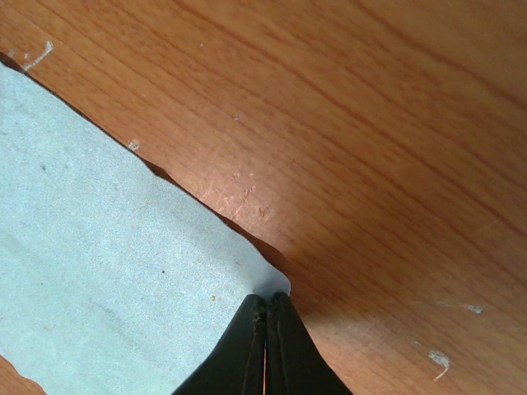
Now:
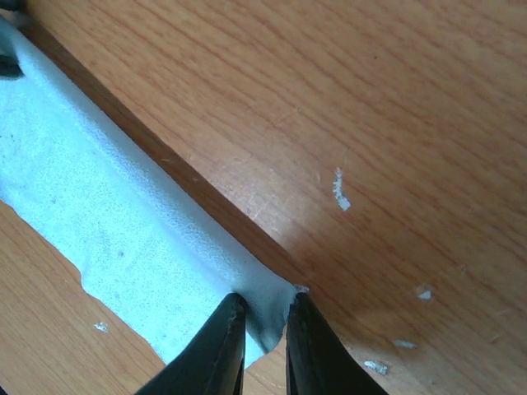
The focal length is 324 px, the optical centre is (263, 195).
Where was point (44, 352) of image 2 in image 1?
out of view
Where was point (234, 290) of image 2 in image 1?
on the gripper
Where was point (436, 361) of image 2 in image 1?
out of view
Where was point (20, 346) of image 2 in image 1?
out of view
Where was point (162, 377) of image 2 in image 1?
on the gripper
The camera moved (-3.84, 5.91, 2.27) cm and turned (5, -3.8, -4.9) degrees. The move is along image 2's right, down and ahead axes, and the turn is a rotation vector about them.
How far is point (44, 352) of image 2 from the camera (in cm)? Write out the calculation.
In image 1: out of view, so can't triangulate
Depth ≈ 15.3 cm
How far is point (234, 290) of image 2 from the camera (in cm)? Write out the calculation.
In image 1: it moves with the camera, so can't triangulate
Depth ≈ 9.3 cm
